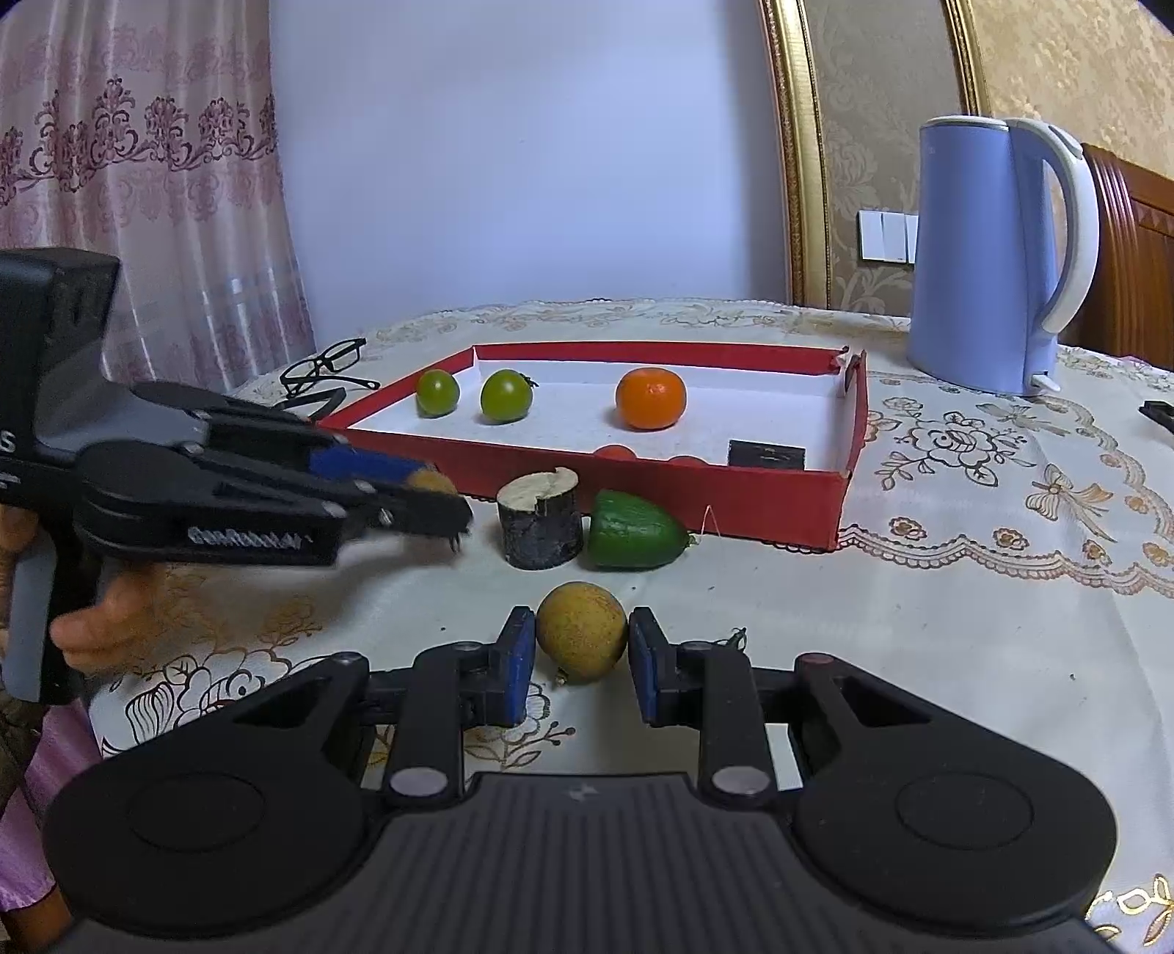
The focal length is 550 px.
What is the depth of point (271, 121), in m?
1.063
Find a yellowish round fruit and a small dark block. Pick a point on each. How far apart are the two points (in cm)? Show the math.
Yellowish round fruit: at (580, 617), depth ~ 13.9 cm
Small dark block: at (743, 455), depth ~ 21.9 cm
Offset across the image ~ 8.2 cm
Depth offset = 21.9 - 13.9 = 8.0 cm
Straight-line distance = sqrt(offset across the image**2 + depth offset**2) = sqrt(8.2**2 + 8.0**2) = 11.5 cm
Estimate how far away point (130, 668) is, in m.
0.179
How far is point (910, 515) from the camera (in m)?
0.222
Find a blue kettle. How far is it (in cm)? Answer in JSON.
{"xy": [992, 306], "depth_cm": 32.4}
